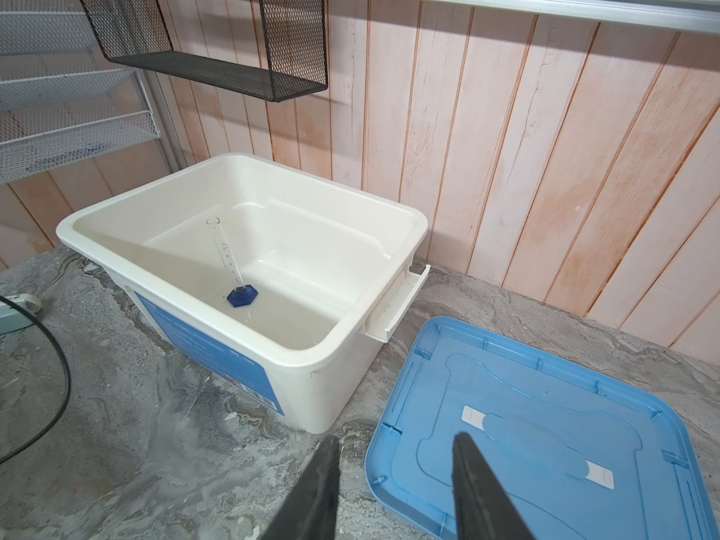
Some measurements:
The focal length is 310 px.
Should the camera swing right or left to bring the blue lid seen at <585, 445> toward the centre of the view?
Answer:
right
If the centre marker had to be moved to sit on the blue lid seen at <585, 445>, should the marker go right or left?
Answer:
right
